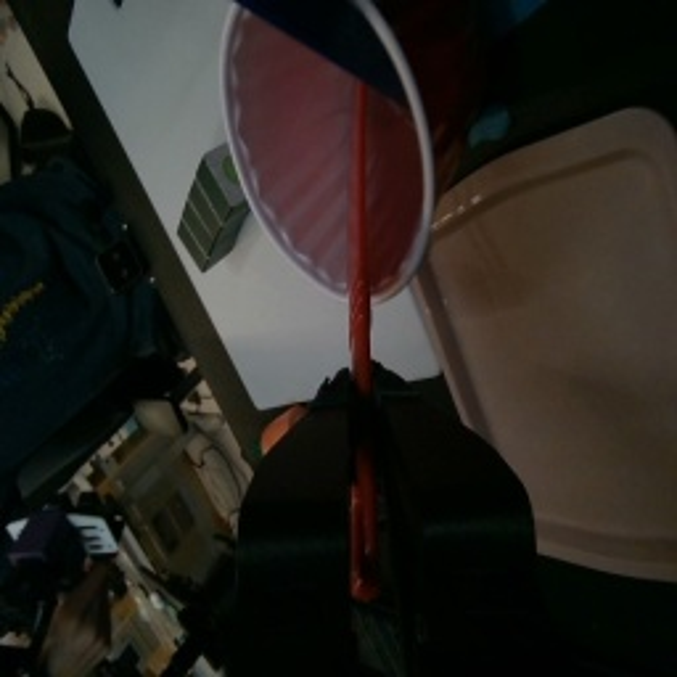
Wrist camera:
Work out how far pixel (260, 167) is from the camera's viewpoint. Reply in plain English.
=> 195 mm from the camera.
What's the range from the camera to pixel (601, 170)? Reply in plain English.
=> About 199 mm.
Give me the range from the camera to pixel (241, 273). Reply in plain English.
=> Pixel (241, 273) sits about 417 mm away.
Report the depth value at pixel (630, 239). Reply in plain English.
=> Somewhere near 204 mm.
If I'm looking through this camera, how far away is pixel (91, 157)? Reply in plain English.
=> Close to 510 mm.
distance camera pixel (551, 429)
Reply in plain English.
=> I'd say 275 mm.
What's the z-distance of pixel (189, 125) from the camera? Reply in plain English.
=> Roughly 370 mm from the viewpoint.
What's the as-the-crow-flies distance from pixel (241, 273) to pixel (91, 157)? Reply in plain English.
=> About 260 mm apart.
